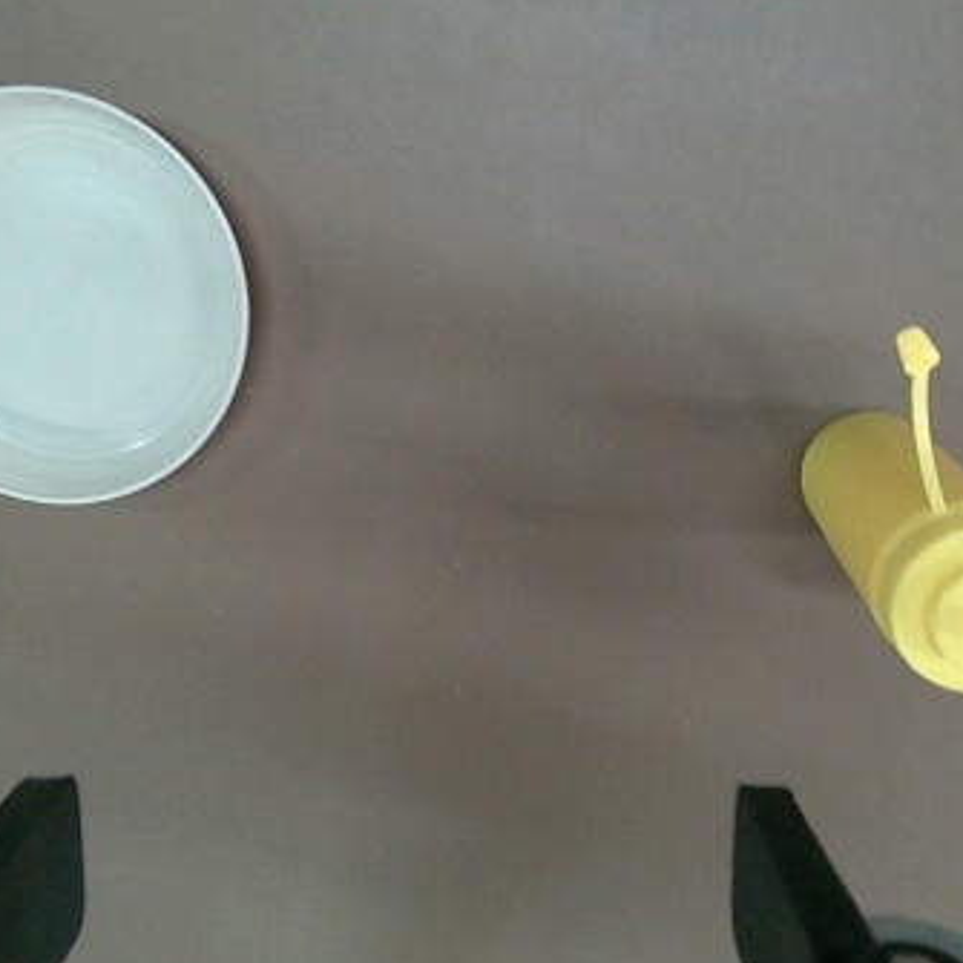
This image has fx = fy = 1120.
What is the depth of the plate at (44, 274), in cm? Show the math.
Real size ≈ 19.9 cm
Edge pixels: (45, 90), (45, 501)
Size in pixels = 501 − 90 = 411 px
Depth = focal length × real size ÷ size in pixels = 1120 × 19.9 ÷ 411 = 54.2 cm
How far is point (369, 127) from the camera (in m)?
0.52
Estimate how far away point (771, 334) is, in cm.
52.5
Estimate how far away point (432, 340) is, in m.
0.54
